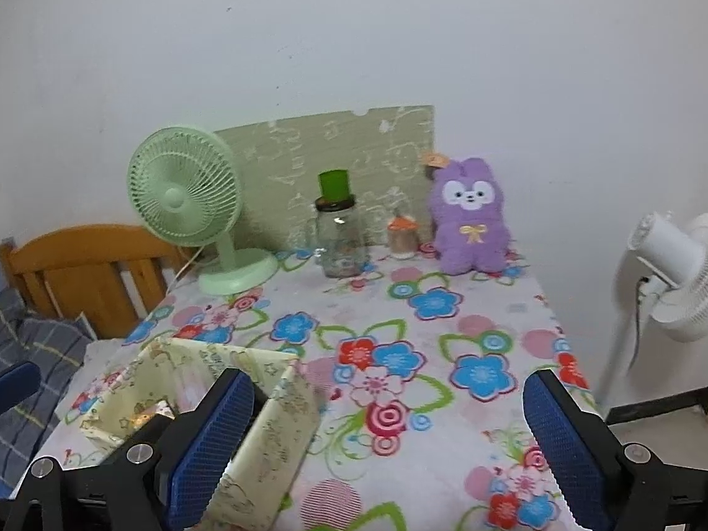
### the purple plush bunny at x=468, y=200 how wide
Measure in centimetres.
My estimate is 12.2cm.

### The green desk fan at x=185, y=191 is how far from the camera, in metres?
The depth is 0.538m.

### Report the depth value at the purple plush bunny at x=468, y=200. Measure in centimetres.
Looks like 65.8cm.

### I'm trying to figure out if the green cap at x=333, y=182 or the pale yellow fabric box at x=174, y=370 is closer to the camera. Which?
The pale yellow fabric box.

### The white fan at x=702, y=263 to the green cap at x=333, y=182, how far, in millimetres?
Looks like 723mm.

